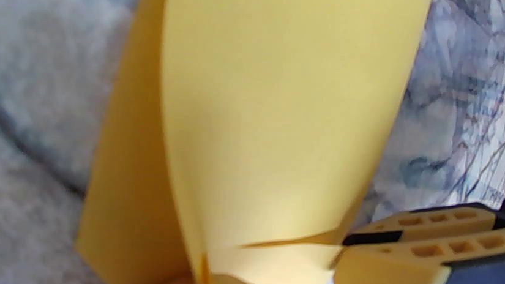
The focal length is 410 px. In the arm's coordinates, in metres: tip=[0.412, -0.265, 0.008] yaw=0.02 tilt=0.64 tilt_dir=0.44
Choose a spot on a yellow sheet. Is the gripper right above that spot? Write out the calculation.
Yellow sheet: pixel (279, 33)
Spot straight below the gripper: (184, 278)
Error right in the image ≈ 0.021 m
Error up in the image ≈ 0.058 m
Image right, in the arm's axes = (cos(yaw), sin(yaw)) = (cos(0.02), sin(0.02)) = (1.000, 0.020)
Image up, in the arm's axes = (-sin(yaw), cos(yaw)) = (-0.020, 1.000)
Move = error right · image right + error up · image up = 0.021 · (1.000, 0.020) + 0.058 · (-0.020, 1.000) = (0.020, 0.058) m
Goal = tip + move = (0.412, -0.265) + (0.020, 0.058) = (0.432, -0.207) m
Distance to move = √(0.020² + 0.058²) = 0.061 m
Lined up (within 0.02 m)? 0.061 ≥ 0.02, so no
